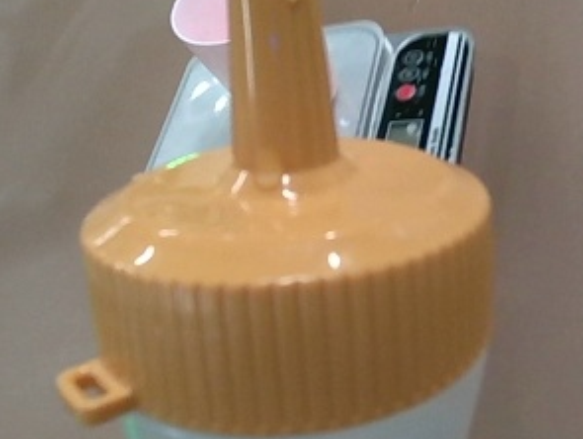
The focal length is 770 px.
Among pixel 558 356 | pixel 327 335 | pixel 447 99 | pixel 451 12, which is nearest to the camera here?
pixel 327 335

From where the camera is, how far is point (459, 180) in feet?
0.358

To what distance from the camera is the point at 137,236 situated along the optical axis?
0.095 meters

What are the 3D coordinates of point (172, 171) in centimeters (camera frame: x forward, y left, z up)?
(11.0, 1.6, 0.7)

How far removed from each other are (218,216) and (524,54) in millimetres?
415

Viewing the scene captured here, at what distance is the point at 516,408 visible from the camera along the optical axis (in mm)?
347

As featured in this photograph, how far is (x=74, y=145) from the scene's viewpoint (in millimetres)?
609

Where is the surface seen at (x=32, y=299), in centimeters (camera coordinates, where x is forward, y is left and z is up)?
(53.1, 16.8, -5.2)

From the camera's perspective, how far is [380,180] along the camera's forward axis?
0.101m

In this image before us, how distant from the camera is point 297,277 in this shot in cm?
8.1

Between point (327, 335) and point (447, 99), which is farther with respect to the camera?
point (447, 99)

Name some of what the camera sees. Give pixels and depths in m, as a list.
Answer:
- cup (208,14): 0.417 m

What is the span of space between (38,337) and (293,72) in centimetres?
45.5

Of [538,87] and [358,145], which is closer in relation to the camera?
[358,145]

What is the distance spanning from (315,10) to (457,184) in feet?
0.106

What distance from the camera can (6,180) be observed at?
2.028 ft

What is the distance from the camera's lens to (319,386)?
85mm
